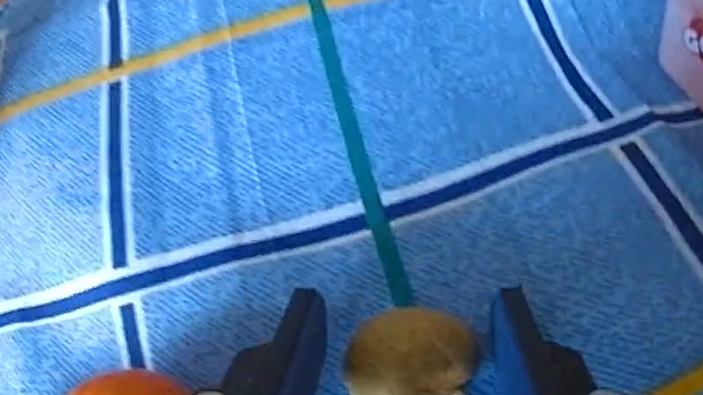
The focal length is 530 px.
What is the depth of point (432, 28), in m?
0.179
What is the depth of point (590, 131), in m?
0.156
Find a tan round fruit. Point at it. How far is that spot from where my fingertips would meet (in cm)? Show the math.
Where the fingertips would meet: pixel (405, 308), depth ≈ 13.1 cm
Tan round fruit: pixel (409, 362), depth ≈ 10.0 cm
Ahead = object depth - fingertip depth = 10.0 - 13.1 = -3.1 cm
Right of the fingertips ≈ 0.1 cm
Down from the fingertips ≈ 0.3 cm
Total distance = √(ahead² + right² + down²) = √((-3.1)² + 0.1² + 0.3²) = 3.1 cm
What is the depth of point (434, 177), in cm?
15.2
